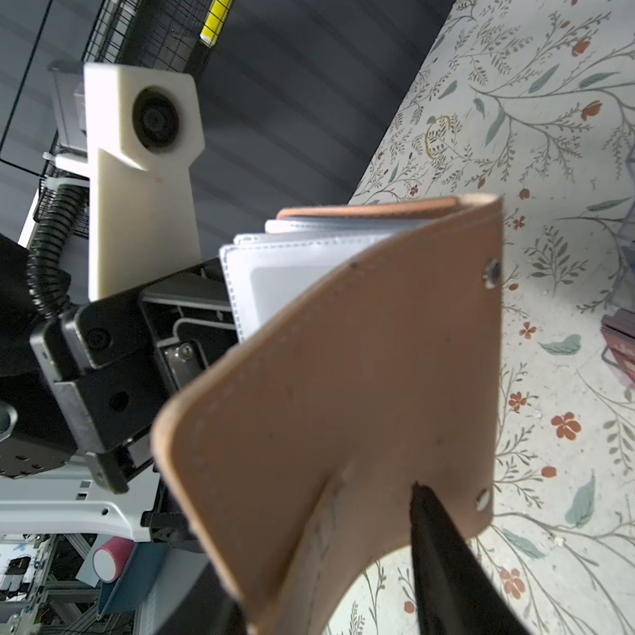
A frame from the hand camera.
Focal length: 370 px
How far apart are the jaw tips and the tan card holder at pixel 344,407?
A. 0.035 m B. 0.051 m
A.

